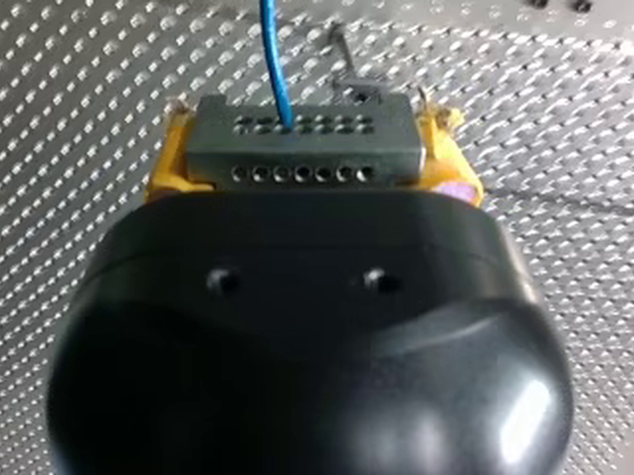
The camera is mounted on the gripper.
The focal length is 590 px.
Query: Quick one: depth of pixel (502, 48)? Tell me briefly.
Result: About 42.6 centimetres.
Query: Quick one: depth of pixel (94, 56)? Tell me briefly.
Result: About 41.1 centimetres.
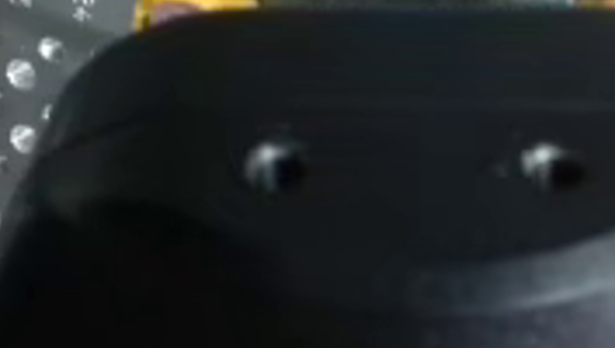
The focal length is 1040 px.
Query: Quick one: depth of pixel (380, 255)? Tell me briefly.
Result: About 7.0 centimetres.
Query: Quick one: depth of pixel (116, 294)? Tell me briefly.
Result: About 7.4 centimetres.
